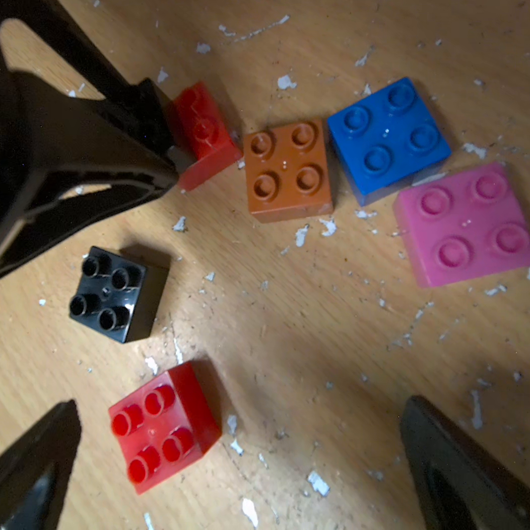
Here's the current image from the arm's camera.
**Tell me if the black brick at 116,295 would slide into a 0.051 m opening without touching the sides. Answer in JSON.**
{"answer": true}

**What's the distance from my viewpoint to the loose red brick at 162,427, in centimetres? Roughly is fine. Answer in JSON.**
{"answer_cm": 13}

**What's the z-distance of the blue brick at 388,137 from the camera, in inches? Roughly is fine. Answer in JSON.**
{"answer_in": 5}

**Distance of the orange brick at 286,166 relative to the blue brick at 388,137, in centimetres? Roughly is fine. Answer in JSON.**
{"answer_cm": 4}

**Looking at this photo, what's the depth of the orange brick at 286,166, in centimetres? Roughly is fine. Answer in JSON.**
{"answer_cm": 13}

